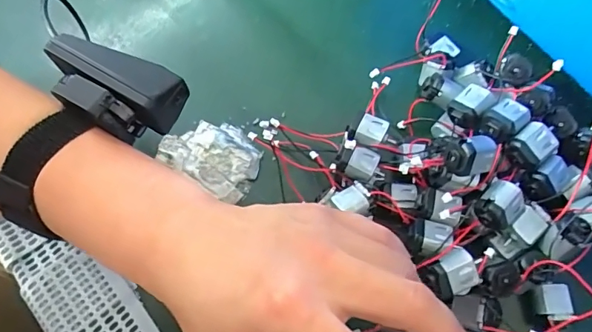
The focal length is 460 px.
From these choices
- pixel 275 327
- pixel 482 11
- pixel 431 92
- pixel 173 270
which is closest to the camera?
pixel 275 327

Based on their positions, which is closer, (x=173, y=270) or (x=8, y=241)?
(x=173, y=270)

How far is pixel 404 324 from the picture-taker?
169 millimetres

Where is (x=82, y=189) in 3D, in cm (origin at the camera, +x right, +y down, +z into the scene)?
(-9.9, 1.1, 21.5)

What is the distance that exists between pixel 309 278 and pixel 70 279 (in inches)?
6.91

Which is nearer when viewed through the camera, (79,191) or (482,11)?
(79,191)

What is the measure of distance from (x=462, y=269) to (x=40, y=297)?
23.3cm

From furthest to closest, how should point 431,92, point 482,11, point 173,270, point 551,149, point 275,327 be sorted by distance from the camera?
point 482,11 > point 431,92 > point 551,149 > point 173,270 > point 275,327

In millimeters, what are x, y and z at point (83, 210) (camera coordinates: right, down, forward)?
(-97, 21, 212)

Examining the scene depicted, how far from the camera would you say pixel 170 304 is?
191mm

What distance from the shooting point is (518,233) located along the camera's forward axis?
0.792 ft

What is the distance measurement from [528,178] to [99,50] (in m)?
0.24

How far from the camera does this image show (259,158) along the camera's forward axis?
298 mm

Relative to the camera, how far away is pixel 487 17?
329 millimetres

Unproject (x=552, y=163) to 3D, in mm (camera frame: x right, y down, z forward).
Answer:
(137, -1, 247)

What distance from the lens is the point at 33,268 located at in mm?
276

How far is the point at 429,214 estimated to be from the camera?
0.25 m

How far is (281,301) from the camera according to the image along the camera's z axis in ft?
0.50

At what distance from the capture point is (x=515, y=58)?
26.6cm

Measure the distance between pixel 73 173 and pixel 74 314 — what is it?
0.314ft

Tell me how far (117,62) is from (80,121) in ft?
0.12

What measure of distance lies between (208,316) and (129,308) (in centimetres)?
11.7

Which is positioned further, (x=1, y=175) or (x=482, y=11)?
(x=482, y=11)
